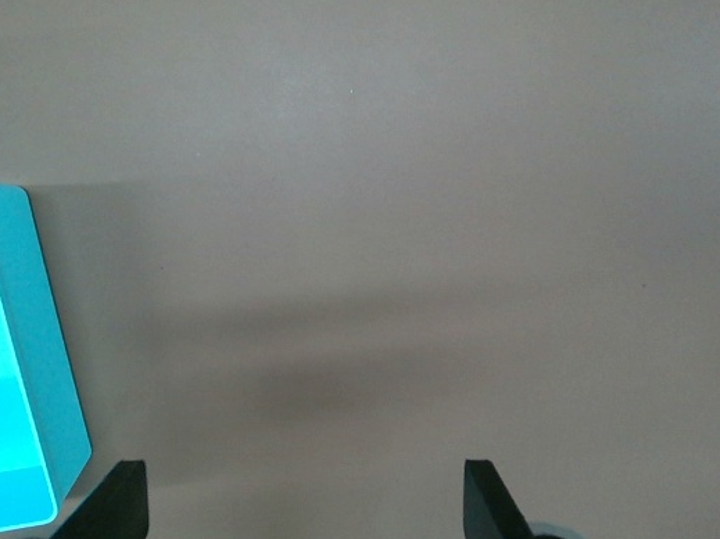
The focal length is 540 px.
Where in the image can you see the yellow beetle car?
not found
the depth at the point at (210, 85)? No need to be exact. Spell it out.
twenty-one inches
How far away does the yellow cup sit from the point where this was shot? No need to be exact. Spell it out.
not found
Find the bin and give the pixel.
(46, 359)
